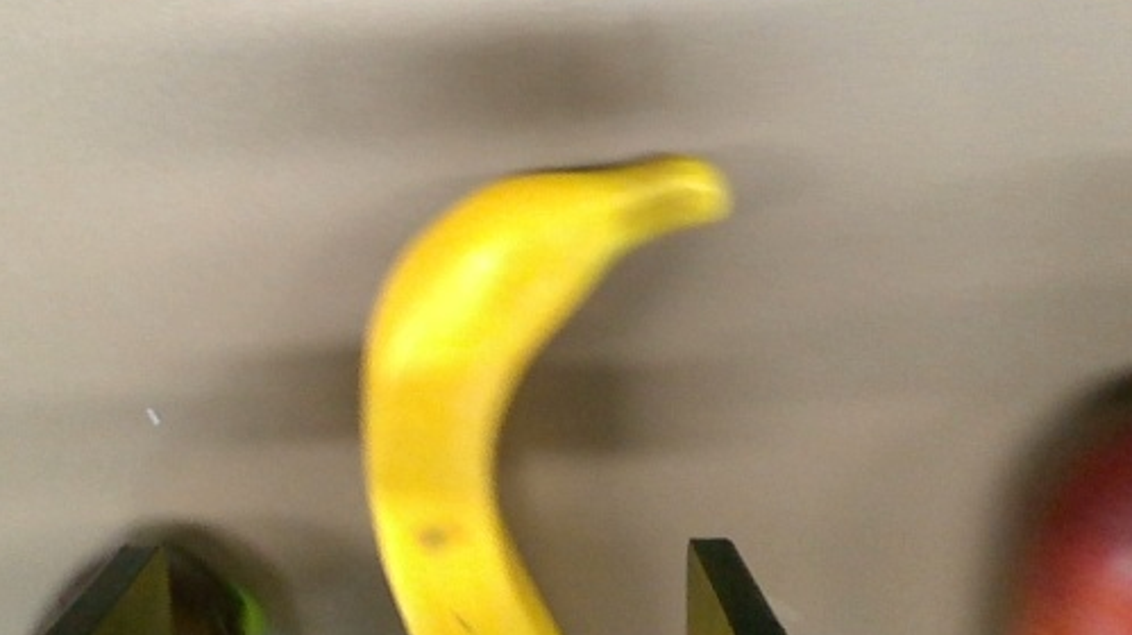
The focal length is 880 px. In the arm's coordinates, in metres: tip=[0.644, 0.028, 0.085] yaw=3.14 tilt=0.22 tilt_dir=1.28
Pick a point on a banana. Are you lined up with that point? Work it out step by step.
Banana: pixel (448, 402)
Going straight down, the gripper lands at: (458, 426)
Gap right in the image ≈ -0.002 m
Gap up in the image ≈ 0.007 m
Image right, in the arm's axes = (cos(yaw), sin(yaw)) = (cos(3.14), sin(3.14)) = (-1.000, 0.002)
Image up, in the arm's axes = (-sin(yaw), cos(yaw)) = (-0.002, -1.000)
Move = gap right × image right + gap up × image up = -0.002 × (-1.000, 0.002) + 0.007 × (-0.002, -1.000) = (0.002, -0.007) m
New position = tip + move = (0.644, 0.028) + (0.002, -0.007) = (0.646, 0.021) m
Length of the move = √(0.002² + (-0.007)²) = 0.007 m
Lined up (within 0.02 m)? 0.007 < 0.02, so yes
